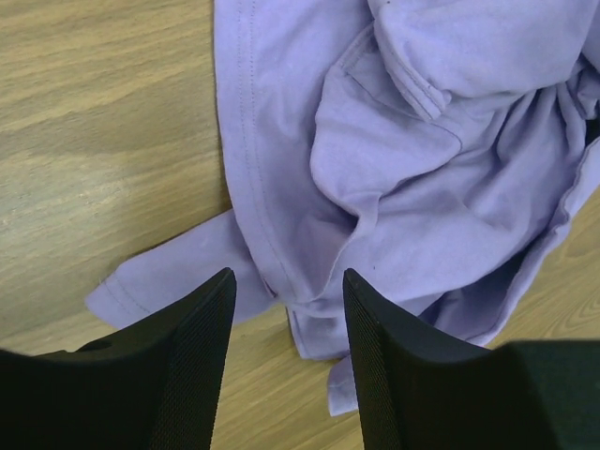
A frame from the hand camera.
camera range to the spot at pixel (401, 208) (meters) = 0.22
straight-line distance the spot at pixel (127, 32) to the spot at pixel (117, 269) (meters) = 0.12
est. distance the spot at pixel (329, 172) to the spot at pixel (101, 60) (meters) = 0.12
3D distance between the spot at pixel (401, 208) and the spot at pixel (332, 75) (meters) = 0.09
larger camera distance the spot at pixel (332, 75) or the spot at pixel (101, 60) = spot at pixel (332, 75)
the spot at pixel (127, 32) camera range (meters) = 0.18
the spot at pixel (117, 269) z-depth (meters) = 0.18
